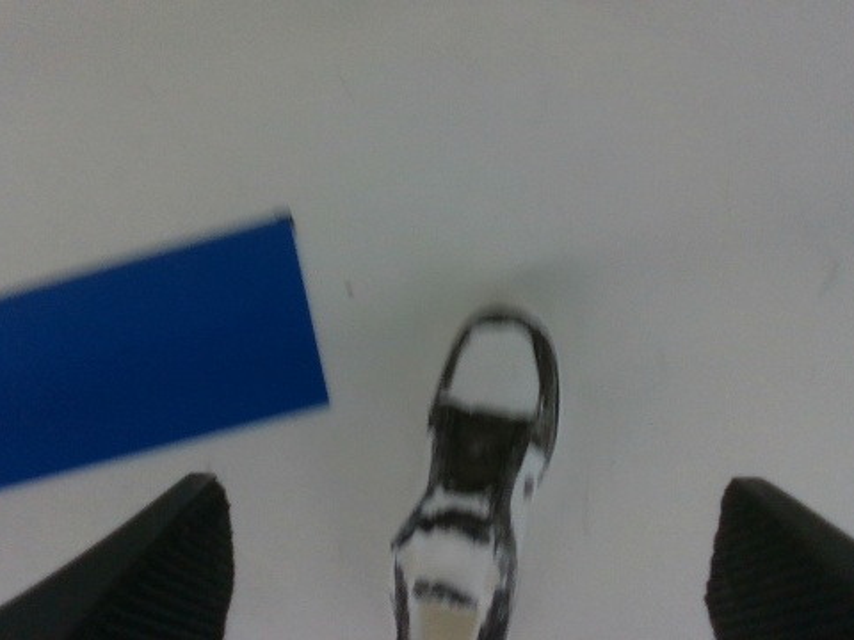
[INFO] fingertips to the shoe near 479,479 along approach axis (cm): 15.6
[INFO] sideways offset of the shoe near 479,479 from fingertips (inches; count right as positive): +0.6
